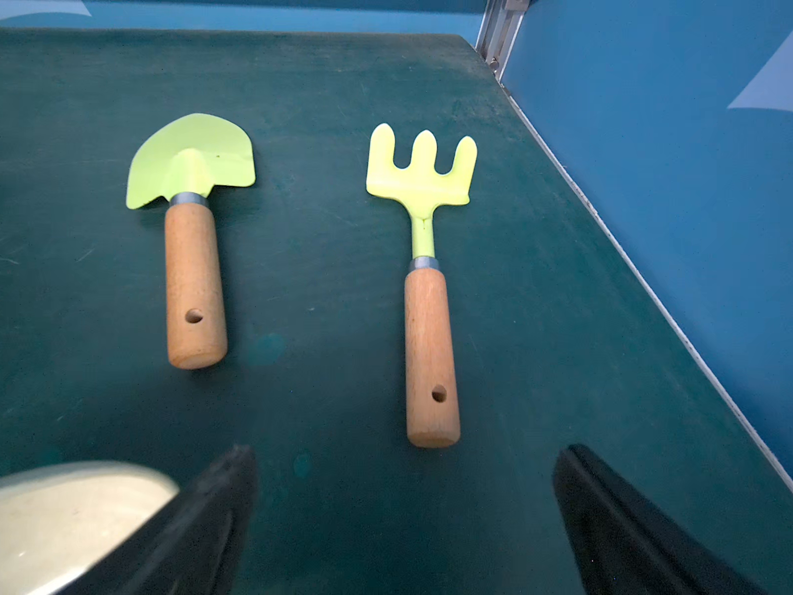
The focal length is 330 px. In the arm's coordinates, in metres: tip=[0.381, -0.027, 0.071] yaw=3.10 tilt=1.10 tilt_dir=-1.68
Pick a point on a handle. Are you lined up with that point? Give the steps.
Handle: pixel (196, 302)
Where the gripper would land if lowered straight down: (381, 497)
Gap right in the image ≈ -0.093 m
Gap up in the image ≈ 0.070 m
Image right, in the arm's axes = (cos(yaw), sin(yaw)) = (cos(3.10), sin(3.10)) = (-0.999, 0.042)
Image up, in the arm's axes = (-sin(yaw), cos(yaw)) = (-0.042, -0.999)
Move = gap right * image right + gap up * image up = -0.093 * (-0.999, 0.042) + 0.070 * (-0.042, -0.999) = (0.090, -0.074) m
Goal = tip + move = (0.381, -0.027) + (0.090, -0.074) = (0.471, -0.101) m
Distance to move = sqrt(0.090^2 + (-0.074)^2) = 0.117 m
Lined up (within 0.02 m)? 0.117 >= 0.02, so no
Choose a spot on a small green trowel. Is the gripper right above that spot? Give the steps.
Small green trowel: pixel (196, 155)
Where the gripper would land if lowered straight down: (381, 497)
Gap right in the image ≈ -0.130 m
Gap up in the image ≈ 0.174 m
Image right, in the arm's axes = (cos(yaw), sin(yaw)) = (cos(3.10), sin(3.10)) = (-0.999, 0.042)
Image up, in the arm's axes = (-sin(yaw), cos(yaw)) = (-0.042, -0.999)
Move = gap right * image right + gap up * image up = -0.130 * (-0.999, 0.042) + 0.174 * (-0.042, -0.999) = (0.123, -0.179) m
Goal = tip + move = (0.381, -0.027) + (0.123, -0.179) = (0.504, -0.206) m
Distance to move = sqrt(0.123^2 + (-0.179)^2) = 0.217 m
Lined up (within 0.02 m)? 0.217 >= 0.02, so no
